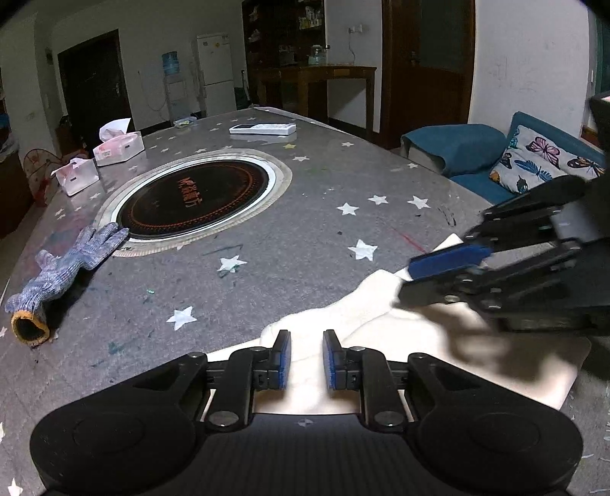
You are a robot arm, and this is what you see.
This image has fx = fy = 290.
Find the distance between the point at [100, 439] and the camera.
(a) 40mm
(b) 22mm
a
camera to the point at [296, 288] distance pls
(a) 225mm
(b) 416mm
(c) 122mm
a
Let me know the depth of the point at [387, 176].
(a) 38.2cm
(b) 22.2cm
a
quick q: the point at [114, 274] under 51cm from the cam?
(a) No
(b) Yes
b
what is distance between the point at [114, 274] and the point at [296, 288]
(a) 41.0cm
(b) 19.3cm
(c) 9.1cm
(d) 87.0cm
b
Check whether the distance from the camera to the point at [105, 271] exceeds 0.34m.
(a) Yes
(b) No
b
